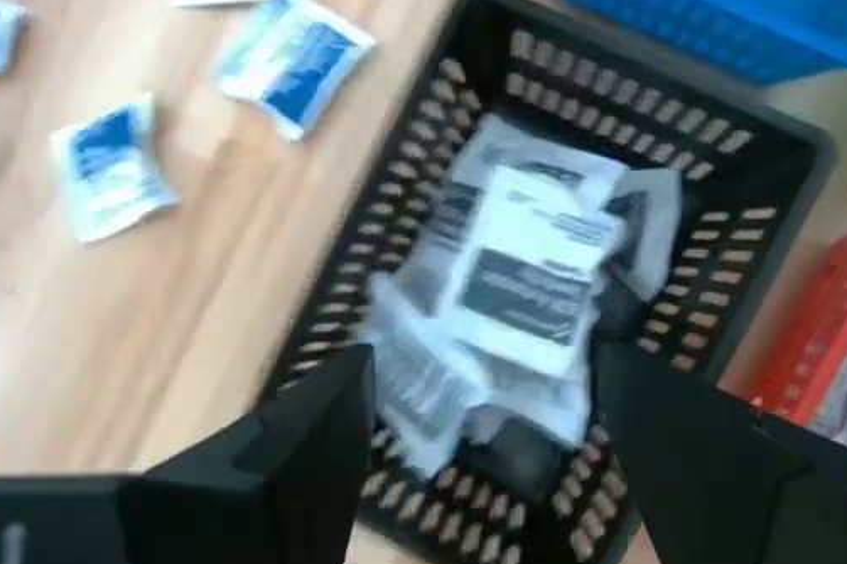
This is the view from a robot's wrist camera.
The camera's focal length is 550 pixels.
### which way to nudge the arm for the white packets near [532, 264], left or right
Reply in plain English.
To center on the white packets near [532, 264], the arm must translate right.

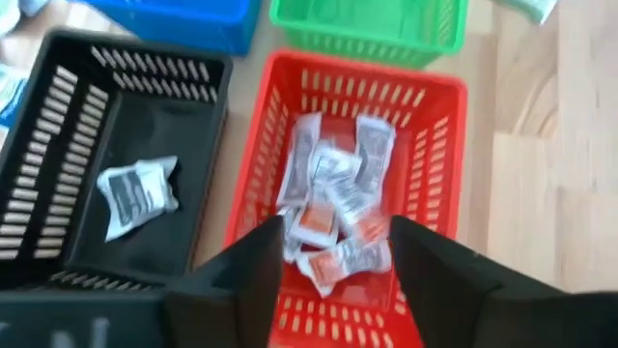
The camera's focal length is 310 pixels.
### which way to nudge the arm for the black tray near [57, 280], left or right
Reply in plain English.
To center on the black tray near [57, 280], the arm must translate left.

